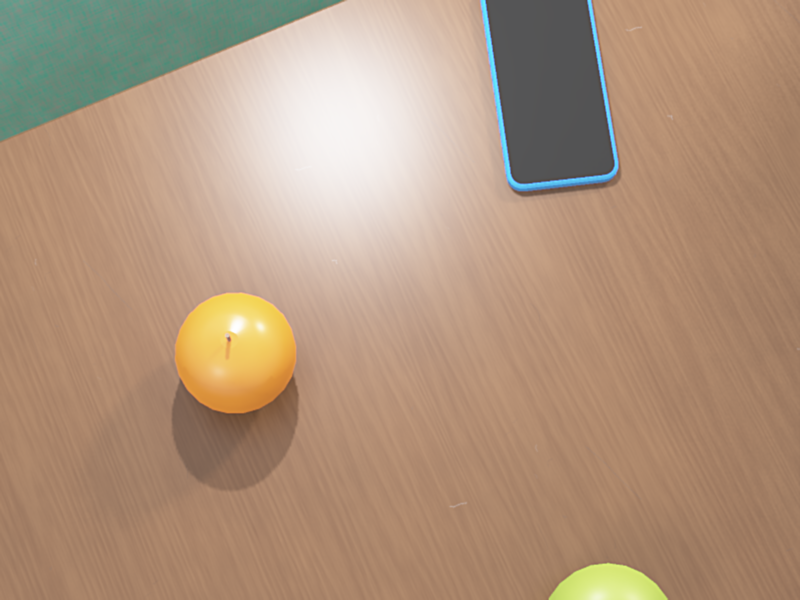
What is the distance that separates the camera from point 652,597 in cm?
80.5

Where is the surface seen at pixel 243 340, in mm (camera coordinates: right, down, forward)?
(-88, 23, 839)

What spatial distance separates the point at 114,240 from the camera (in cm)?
92.2

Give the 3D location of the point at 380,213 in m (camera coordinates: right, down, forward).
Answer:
(-0.012, -0.054, 0.926)

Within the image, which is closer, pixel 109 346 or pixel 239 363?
pixel 239 363

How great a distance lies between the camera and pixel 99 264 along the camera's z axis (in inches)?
36.16

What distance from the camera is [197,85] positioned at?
950mm

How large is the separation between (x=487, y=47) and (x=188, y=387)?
29.4 centimetres

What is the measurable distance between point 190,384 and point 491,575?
0.207 metres

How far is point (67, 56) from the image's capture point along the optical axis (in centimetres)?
118.0

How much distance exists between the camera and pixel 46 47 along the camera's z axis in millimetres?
1154

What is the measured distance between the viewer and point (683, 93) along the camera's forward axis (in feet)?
3.104

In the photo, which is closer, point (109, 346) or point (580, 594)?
point (580, 594)

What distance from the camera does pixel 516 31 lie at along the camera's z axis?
3.115ft

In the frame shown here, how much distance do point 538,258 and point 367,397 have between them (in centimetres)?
13.7

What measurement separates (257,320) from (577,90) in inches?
10.17

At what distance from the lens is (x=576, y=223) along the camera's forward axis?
923 mm

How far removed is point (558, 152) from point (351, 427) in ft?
0.705

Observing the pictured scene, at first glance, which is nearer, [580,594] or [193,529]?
[580,594]

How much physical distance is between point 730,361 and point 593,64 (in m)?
0.207

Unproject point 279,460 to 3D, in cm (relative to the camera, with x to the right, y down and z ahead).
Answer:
(-7.2, 9.6, 88.5)
